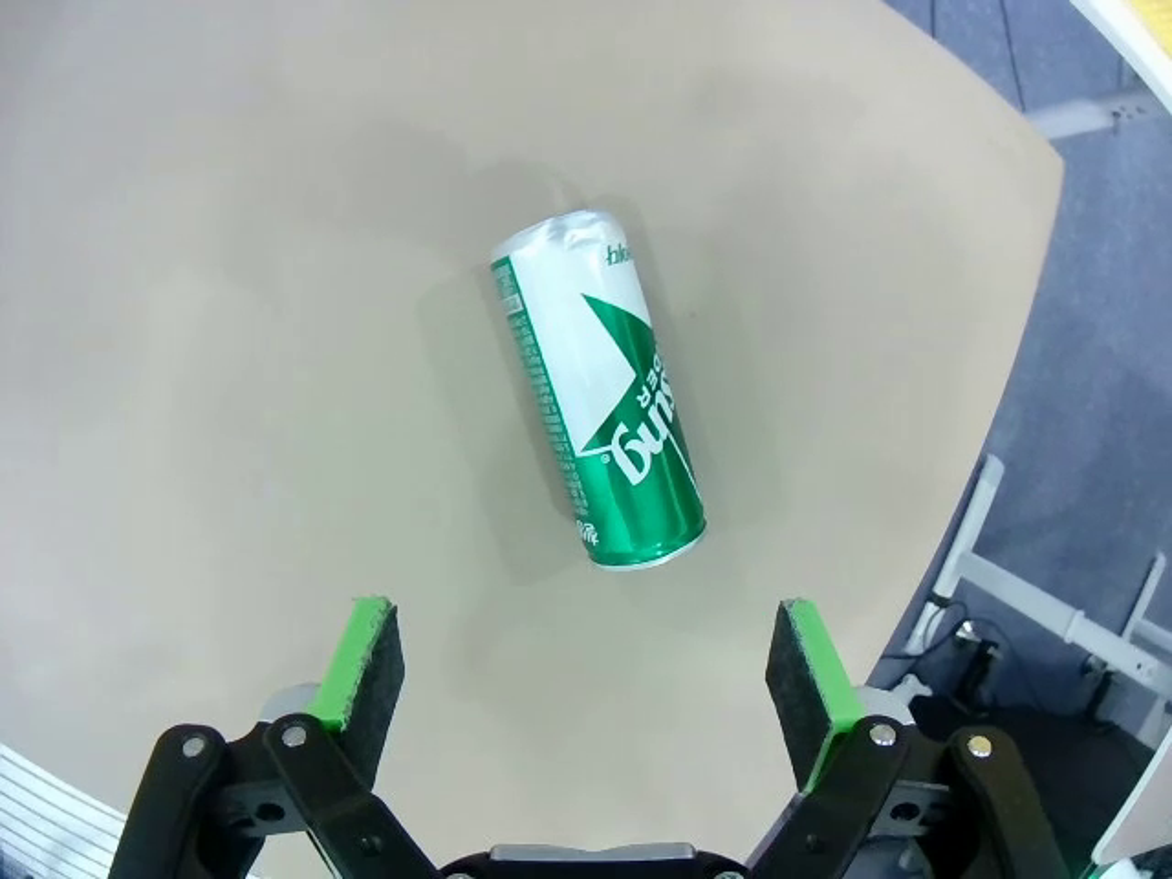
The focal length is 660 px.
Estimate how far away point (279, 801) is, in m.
0.084
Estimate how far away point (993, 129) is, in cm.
29.5
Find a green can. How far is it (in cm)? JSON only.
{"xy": [601, 414], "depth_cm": 23.5}
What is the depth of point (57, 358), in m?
0.239
